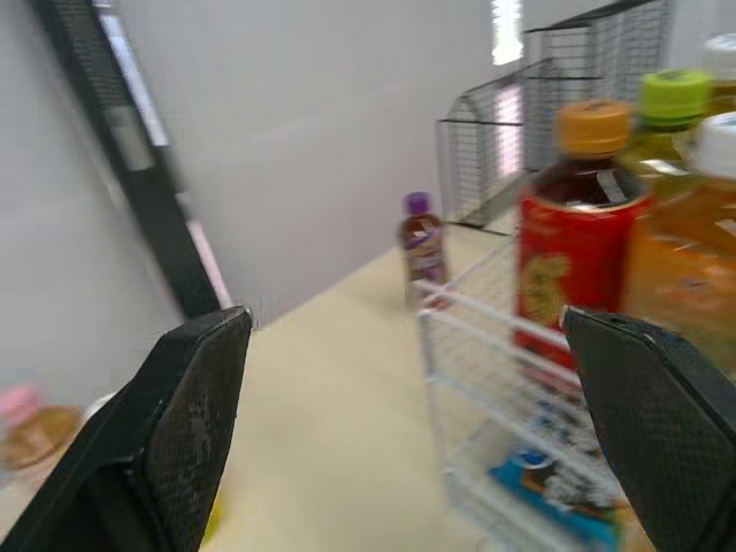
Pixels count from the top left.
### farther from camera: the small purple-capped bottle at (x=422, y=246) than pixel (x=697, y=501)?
yes

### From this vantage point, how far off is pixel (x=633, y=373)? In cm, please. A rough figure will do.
It's about 8 centimeters away.

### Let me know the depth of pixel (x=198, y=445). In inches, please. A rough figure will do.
It's about 3 inches away.

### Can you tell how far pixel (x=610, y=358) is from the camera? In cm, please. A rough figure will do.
The camera is 8 centimeters from pixel (x=610, y=358).

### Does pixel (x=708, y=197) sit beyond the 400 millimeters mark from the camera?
no

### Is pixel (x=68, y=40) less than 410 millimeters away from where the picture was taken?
no

